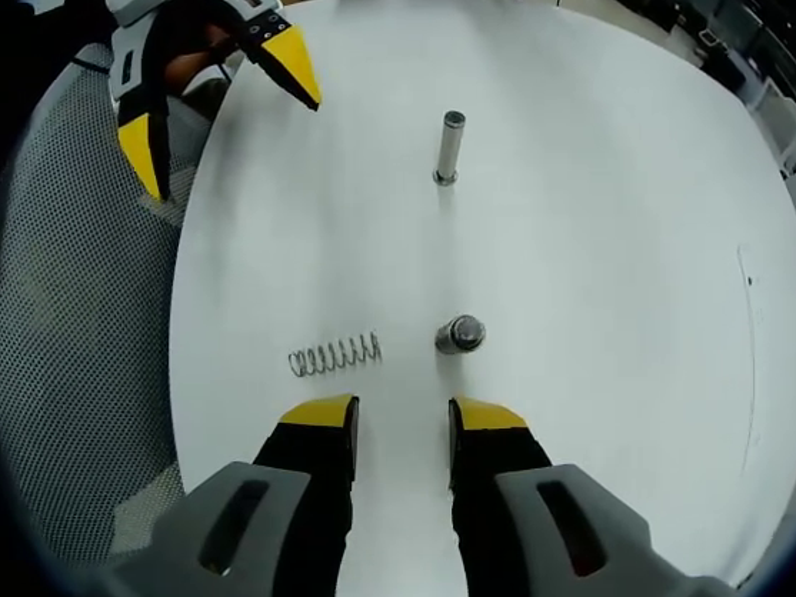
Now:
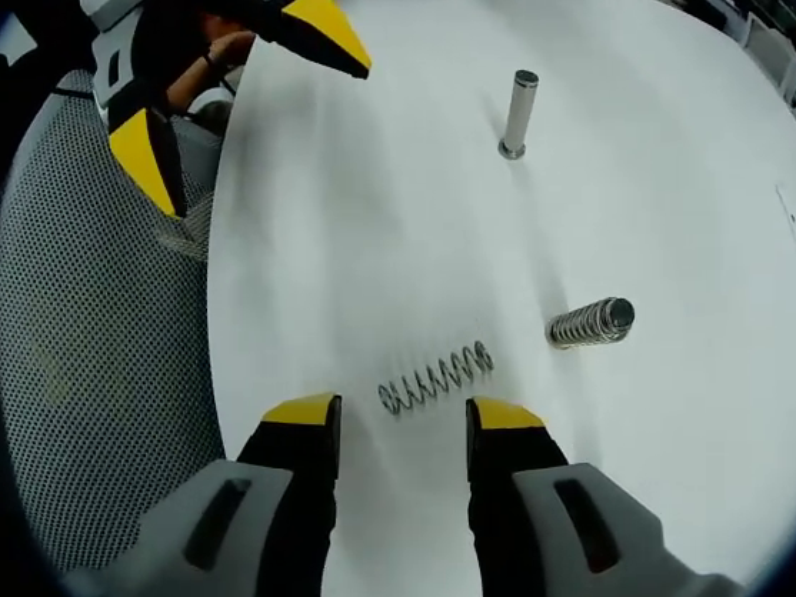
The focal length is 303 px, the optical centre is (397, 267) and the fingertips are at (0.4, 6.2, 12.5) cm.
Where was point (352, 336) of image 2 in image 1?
[287, 318]
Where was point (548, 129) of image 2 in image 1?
[487, 160]
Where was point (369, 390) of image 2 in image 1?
[284, 355]
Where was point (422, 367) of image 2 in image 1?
[325, 344]
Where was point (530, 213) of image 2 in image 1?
[446, 235]
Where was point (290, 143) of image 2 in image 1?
[266, 138]
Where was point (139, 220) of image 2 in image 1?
[131, 187]
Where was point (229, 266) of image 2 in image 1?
[199, 240]
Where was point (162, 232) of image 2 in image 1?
[148, 200]
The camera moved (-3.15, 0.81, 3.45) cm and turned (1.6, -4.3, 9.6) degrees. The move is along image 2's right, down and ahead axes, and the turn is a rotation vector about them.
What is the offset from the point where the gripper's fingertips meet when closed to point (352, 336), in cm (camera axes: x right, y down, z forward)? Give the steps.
Same point in image 1: (287, 318)
Lens distortion: too large to triangulate
Depth by eye ≈ 14.9 cm
Right of the camera = (x − centre x) × depth ÷ focal length = (352 − 397) × 14.9 ÷ 303 = -2.2 cm
Down from the camera = (y − centre y) × depth ÷ focal length = (336 − 267) × 14.9 ÷ 303 = 3.4 cm
From the fingertips = (right, down, depth) − fingertips = (-2.2, 3.4, 14.9) − (0.4, 6.2, 12.5) = (-2.6, -2.8, 2.4) cm
If I closed now, would that point be between the fingertips? no
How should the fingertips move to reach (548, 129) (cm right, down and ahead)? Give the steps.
Same point in image 1: (487, 160)
Lens distortion: too large to triangulate
Depth by eye ≈ 16.8 cm
Right of the camera ≈ 10.0 cm
Down from the camera ≈ -9.2 cm
From the fingertips = (right, down, depth) − fingertips = (10.0, -9.2, 16.8) − (0.4, 6.2, 12.5) = (9.6, -15.4, 4.3) cm
If I closed now, would that point be between the fingertips? no
